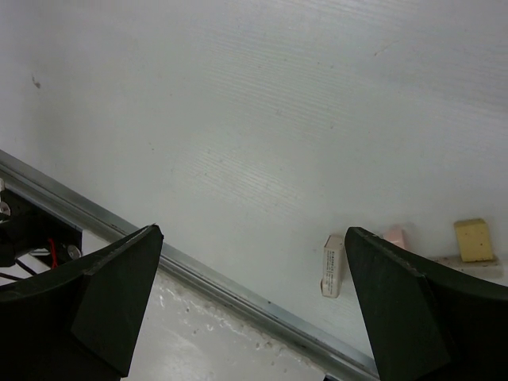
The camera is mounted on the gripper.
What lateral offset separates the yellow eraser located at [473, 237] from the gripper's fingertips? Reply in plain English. Best guess: 182 millimetres to the right.
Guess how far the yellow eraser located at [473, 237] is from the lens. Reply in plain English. That's 254 millimetres.
